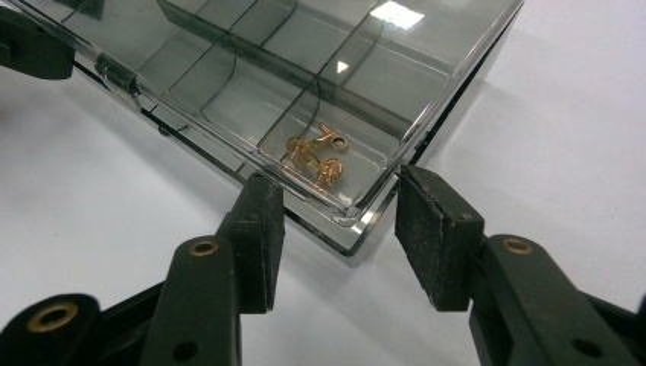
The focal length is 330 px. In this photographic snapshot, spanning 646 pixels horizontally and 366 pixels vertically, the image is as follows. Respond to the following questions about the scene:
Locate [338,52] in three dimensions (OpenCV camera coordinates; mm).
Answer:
(8, -63, 160)

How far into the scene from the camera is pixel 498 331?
0.066 metres

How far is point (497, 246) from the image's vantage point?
69 mm

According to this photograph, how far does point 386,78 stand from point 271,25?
0.081 meters

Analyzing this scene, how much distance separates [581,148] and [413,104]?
0.252 ft

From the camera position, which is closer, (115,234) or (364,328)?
(364,328)

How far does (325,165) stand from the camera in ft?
0.509

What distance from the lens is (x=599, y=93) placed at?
0.157m

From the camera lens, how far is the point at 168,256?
157 mm

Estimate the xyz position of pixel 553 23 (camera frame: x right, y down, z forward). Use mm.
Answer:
(125, -86, 177)

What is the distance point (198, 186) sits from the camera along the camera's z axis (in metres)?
0.169

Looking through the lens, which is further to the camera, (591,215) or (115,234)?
(115,234)

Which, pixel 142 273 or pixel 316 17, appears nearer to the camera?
pixel 142 273

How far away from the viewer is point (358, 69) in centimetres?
18.0

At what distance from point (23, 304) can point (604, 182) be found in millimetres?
272

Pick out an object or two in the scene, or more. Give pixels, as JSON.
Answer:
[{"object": "clasp", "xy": [115, 72]}]

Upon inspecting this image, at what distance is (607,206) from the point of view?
0.449 feet

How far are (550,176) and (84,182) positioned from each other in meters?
0.234
